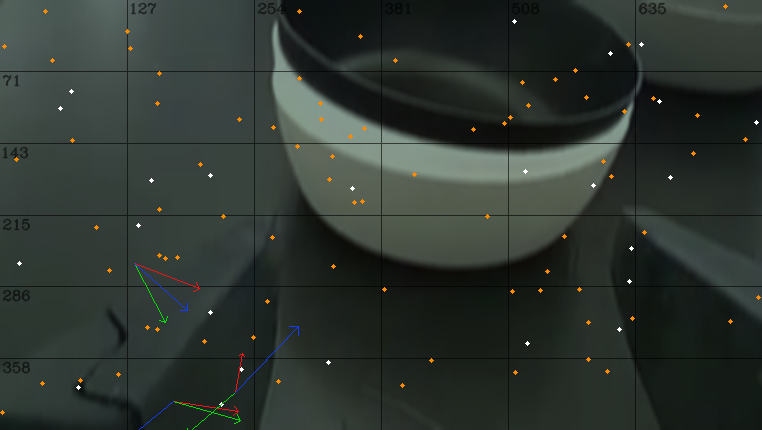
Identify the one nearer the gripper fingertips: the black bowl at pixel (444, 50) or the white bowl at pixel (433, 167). the white bowl
